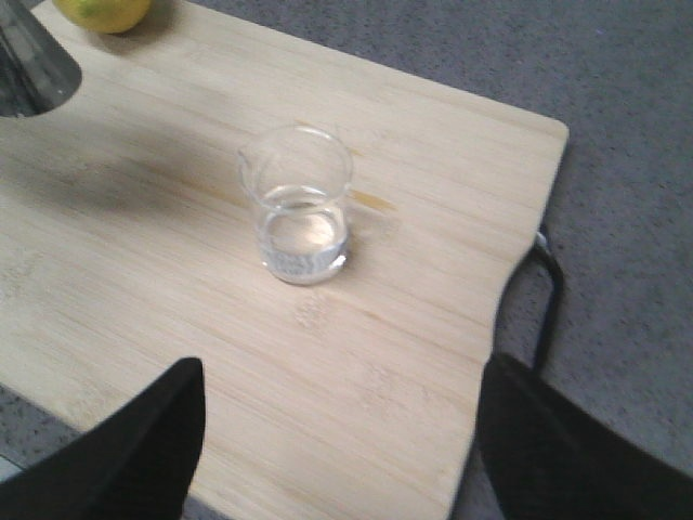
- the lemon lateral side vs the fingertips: left
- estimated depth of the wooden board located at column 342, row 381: 23.1cm
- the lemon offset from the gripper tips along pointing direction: 27.8cm
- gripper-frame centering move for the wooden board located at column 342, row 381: 0.3cm left, then 6.5cm down
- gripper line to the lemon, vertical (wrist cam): 8.9cm up
